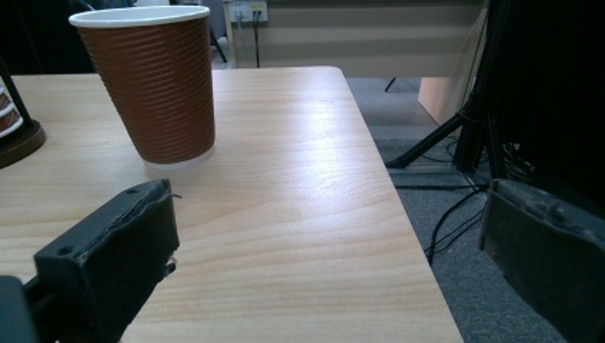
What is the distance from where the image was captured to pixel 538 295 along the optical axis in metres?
0.070

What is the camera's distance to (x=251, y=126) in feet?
1.028

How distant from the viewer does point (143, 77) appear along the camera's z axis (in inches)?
7.74

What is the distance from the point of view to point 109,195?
22.0 cm

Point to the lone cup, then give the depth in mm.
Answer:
(149, 85), 200 mm

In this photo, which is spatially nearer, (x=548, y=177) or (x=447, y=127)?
(x=548, y=177)

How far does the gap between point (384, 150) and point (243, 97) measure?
1279 millimetres

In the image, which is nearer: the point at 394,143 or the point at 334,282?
the point at 334,282

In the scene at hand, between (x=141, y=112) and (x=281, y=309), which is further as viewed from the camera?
(x=141, y=112)

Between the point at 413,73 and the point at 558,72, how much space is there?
0.646 m

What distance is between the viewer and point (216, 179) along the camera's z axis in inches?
9.24

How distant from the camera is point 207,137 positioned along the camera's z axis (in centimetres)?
25.1

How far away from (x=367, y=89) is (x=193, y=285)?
240.1 centimetres

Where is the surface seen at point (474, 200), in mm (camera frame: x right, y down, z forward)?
(696, 120, 1244)

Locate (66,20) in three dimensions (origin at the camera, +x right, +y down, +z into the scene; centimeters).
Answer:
(-97.7, -62.4, 127.8)

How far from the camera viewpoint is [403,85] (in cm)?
245.8

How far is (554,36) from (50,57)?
6.314 ft

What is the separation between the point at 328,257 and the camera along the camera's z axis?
0.168 metres
